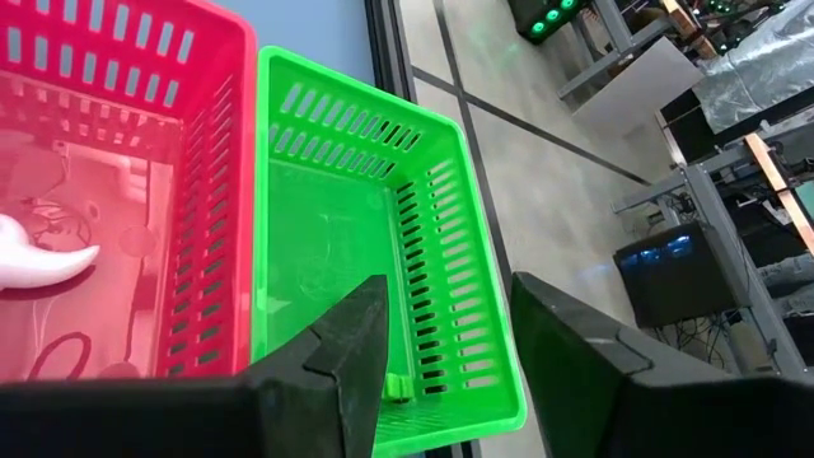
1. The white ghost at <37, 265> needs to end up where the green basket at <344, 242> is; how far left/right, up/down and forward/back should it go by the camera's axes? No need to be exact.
8 centimeters to the right; 0 centimeters up; 9 centimeters forward.
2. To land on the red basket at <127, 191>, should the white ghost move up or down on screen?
Up.
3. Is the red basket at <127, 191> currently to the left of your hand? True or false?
True.
